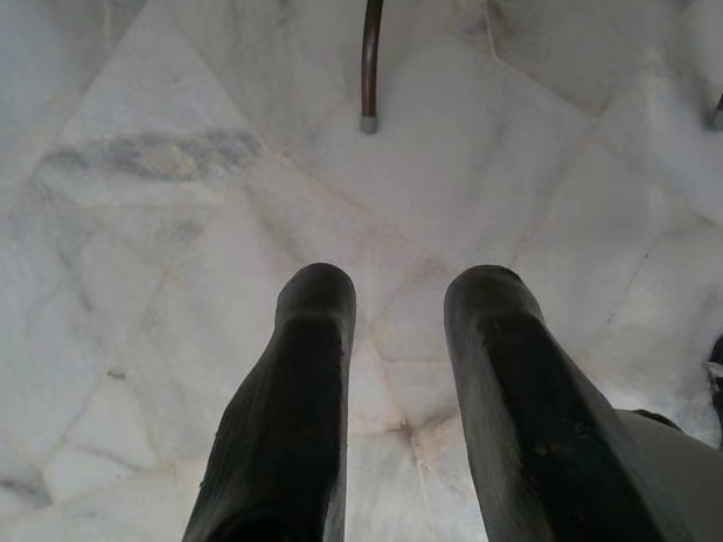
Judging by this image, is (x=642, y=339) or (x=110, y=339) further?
(x=110, y=339)

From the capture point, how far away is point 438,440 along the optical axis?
628 millimetres

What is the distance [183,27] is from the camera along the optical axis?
0.74m

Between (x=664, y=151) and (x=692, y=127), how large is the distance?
0.04 metres

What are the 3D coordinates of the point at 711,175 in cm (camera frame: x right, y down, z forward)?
(42.9, -11.7, 58.4)

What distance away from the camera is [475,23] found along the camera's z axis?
650 millimetres

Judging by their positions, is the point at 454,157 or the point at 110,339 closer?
the point at 454,157

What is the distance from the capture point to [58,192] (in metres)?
0.77

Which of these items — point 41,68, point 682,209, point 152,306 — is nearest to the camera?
point 682,209

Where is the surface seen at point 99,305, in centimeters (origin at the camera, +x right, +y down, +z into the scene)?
(-40.0, 5.3, 73.8)

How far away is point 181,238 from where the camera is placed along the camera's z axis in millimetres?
712

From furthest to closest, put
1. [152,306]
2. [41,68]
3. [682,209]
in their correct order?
[41,68] → [152,306] → [682,209]

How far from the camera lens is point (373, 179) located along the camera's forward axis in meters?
0.66

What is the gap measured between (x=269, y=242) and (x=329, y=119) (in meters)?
0.19

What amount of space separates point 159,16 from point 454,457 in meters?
0.78

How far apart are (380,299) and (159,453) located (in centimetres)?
39.9

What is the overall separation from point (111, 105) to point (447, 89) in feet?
1.70

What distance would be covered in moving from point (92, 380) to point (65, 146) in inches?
14.64

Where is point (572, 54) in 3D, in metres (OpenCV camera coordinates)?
(0.276, -0.283, 0.623)

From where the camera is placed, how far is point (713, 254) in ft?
1.90

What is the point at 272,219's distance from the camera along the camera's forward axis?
68.3cm

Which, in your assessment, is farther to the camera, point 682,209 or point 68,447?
point 68,447

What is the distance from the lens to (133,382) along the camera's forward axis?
722 millimetres
